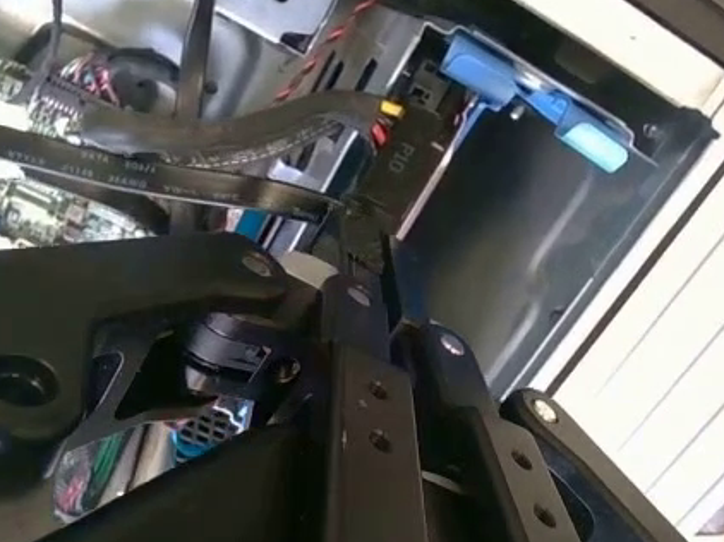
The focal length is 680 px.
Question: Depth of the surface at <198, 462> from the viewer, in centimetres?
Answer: Around 7.8 centimetres.

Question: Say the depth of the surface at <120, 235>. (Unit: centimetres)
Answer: Around 29.6 centimetres.

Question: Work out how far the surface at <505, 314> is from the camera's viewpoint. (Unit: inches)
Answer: Around 8.1 inches.

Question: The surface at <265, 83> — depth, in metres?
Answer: Around 0.288 metres.

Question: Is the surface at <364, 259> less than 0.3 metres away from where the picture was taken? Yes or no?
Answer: Yes.

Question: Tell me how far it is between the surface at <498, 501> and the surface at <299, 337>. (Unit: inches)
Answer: Around 1.8 inches.

